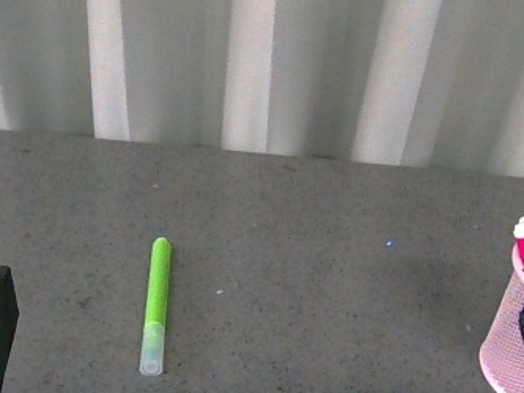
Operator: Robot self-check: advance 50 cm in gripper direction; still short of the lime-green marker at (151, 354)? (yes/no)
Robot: No.
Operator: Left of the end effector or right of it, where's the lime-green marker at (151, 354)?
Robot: Left.
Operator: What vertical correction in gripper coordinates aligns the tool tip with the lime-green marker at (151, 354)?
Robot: Down 26.4 cm.
